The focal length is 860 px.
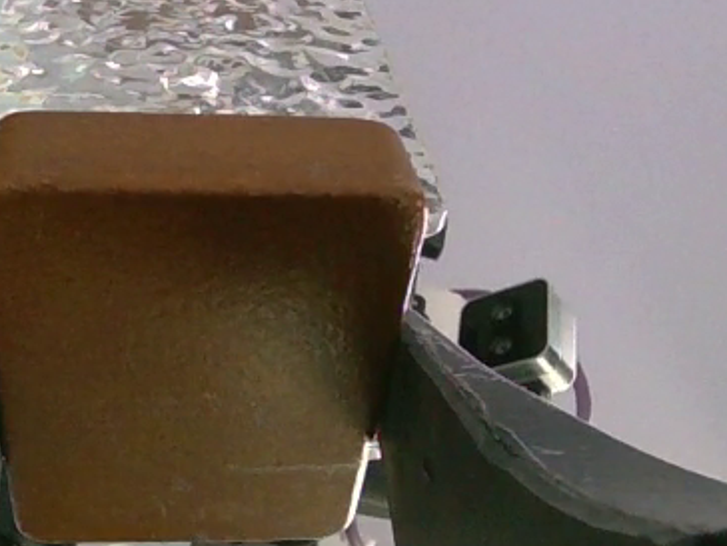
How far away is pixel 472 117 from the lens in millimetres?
808

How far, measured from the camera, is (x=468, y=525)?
9.3cm

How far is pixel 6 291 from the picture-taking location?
0.103 meters

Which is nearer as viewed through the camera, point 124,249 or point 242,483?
point 124,249

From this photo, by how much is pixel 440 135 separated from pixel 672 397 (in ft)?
1.092

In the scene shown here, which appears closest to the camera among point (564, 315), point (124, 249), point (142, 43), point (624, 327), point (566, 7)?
point (124, 249)

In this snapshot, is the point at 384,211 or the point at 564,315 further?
the point at 564,315

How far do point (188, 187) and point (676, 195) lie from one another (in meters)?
0.787

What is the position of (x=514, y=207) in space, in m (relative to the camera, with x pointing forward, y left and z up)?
(0.832, -0.136, 0.063)

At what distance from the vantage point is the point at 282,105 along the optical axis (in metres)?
0.142

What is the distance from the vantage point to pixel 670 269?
0.847m

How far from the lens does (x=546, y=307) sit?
36.4 cm

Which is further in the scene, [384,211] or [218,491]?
[218,491]

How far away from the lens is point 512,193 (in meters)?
0.828

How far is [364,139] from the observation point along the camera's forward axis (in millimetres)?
113

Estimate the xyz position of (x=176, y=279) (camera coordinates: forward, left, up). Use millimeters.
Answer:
(108, 24, -1)

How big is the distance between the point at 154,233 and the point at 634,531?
0.211ft

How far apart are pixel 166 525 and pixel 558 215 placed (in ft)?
2.399

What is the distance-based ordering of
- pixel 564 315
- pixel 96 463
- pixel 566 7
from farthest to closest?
pixel 566 7
pixel 564 315
pixel 96 463

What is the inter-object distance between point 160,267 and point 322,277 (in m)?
0.021

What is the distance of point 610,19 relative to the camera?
30.82 inches

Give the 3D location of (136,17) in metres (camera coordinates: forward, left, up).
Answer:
(0.158, 0.043, 0.049)
